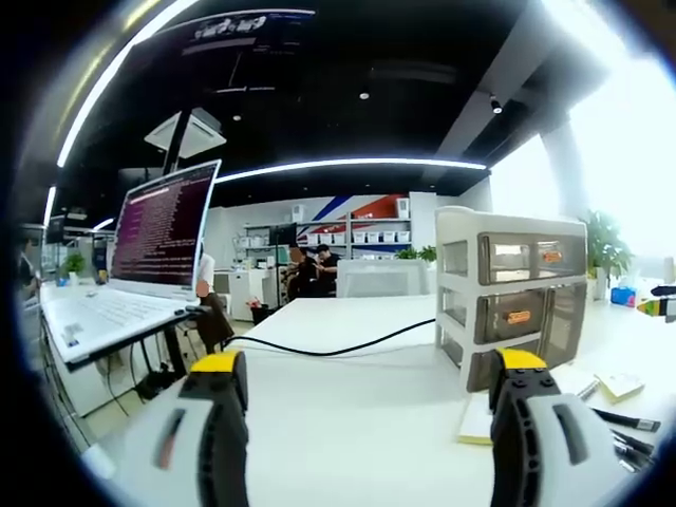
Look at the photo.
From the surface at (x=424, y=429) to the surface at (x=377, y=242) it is 16.6 ft.
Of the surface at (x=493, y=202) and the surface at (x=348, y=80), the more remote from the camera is the surface at (x=493, y=202).
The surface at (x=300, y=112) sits 8.0 ft from the camera.
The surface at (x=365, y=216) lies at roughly 17.2 ft from the camera.
